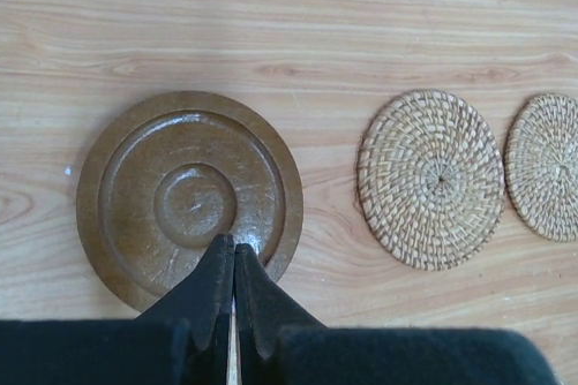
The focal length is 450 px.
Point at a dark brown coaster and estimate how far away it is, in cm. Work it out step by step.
Location: (188, 168)
Endpoints: (77, 218), (296, 169)
Apparent size = √((296 − 77)² + (218 − 169)²) = 224 px
Actual size ≈ 10.9 cm
Depth = focal length × actual size ÷ apparent size = 450 × 10.9 ÷ 224 = 21.9 cm
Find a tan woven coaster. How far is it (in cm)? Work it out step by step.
Location: (432, 182)
Endpoints: (430, 91), (430, 269)
Apparent size = 269 − 91 = 178 px
Actual size ≈ 10.5 cm
Depth = focal length × actual size ÷ apparent size = 450 × 10.5 ÷ 178 = 26.5 cm
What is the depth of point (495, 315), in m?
0.281
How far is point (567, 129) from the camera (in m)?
0.307
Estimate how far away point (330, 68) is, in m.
0.250
